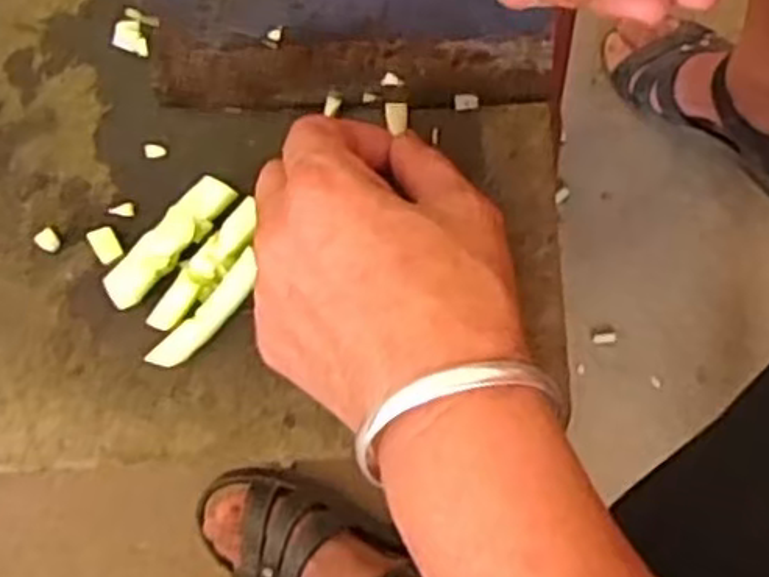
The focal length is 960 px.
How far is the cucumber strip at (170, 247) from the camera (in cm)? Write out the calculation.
Opposite edges: (224, 182), (110, 302)
True size ≈ 6.4 cm
Apparent size = √((224 − 110)² + (302 − 182)²) = 166 px
Depth = focal length × true size ÷ apparent size = 960 × 6.4 ÷ 166 = 37.0 cm
